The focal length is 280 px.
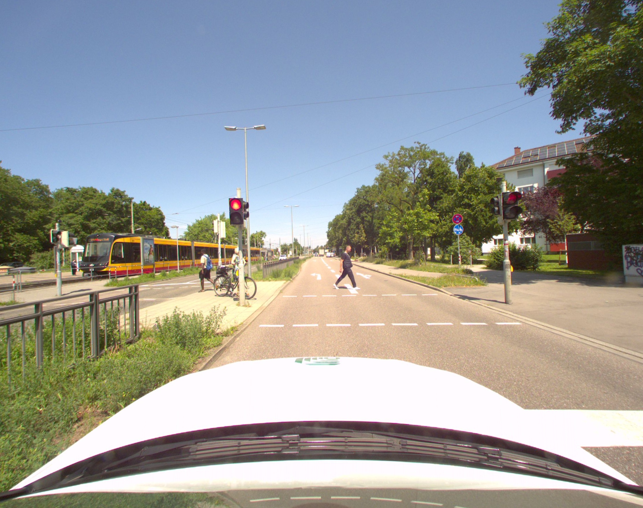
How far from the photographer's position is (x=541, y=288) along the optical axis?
962 centimetres

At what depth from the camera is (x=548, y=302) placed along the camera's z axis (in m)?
7.46

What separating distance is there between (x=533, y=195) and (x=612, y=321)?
31.2 metres

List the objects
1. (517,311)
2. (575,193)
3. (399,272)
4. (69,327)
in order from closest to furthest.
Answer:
(69,327) → (517,311) → (575,193) → (399,272)

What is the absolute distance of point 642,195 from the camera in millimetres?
10225

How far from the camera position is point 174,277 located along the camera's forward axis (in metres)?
21.2

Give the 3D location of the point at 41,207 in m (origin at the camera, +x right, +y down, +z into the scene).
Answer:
(-65.51, -10.63, 62.84)

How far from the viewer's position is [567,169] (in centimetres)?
1353

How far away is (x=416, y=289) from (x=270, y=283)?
21.5 feet

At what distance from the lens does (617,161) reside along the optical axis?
11.7 metres

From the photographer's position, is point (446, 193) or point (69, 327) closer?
point (69, 327)

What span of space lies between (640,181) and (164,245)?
30933mm

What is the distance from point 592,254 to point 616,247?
21.8ft

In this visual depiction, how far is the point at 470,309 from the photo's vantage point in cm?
725

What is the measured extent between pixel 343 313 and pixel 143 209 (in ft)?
265

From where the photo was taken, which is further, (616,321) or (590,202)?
(590,202)

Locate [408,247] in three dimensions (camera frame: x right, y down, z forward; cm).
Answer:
(1152, -90, 3729)

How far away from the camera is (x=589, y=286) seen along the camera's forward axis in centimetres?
970

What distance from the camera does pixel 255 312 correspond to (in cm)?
703

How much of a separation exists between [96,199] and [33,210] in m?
27.1

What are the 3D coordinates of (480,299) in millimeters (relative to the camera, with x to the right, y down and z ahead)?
(4806, 1355, 8574)

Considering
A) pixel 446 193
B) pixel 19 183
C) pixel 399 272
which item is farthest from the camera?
pixel 19 183

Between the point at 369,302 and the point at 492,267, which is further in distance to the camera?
the point at 492,267
